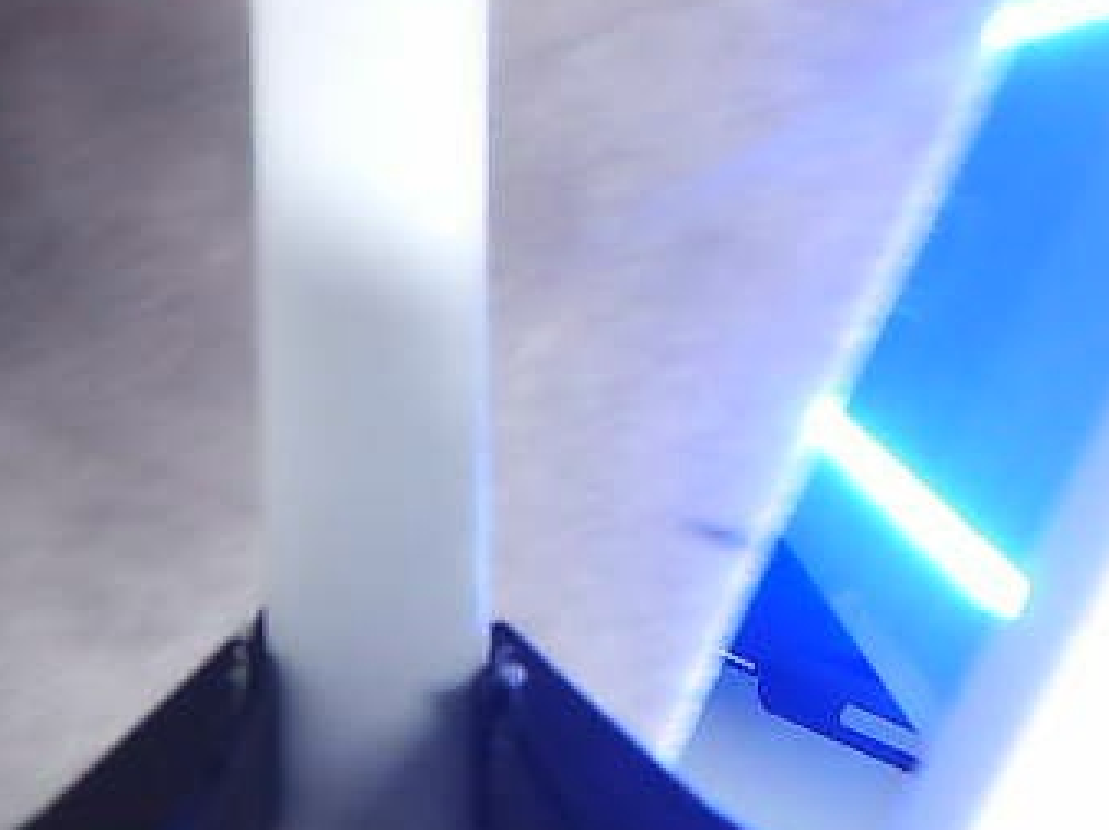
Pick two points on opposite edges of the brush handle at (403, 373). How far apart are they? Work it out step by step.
Real span ≈ 1.8 cm
Opposite edges: (262, 374), (488, 373)
Span in the image = sqrt((488 - 262)^2 + (374 - 373)^2) = 226 px
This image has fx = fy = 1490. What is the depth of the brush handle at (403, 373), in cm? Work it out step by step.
Distance from the camera = focal length * real span / span in the image = 1490 * 1.8 / 226 = 11.9 cm
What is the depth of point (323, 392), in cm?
11.4
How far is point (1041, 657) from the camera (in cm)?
23.6
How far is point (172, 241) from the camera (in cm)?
21.0
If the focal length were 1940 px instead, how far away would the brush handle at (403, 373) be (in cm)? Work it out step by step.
Distance from the camera = focal length * real span / span in the image = 1940 * 1.8 / 226 = 15.5 cm
